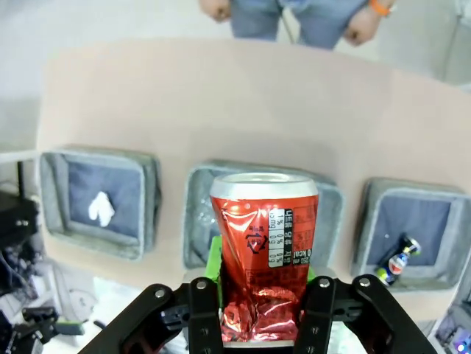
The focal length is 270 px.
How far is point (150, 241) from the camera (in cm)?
55.8
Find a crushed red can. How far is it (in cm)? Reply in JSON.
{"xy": [265, 251], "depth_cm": 10.3}
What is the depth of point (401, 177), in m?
0.499
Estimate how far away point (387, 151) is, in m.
0.495
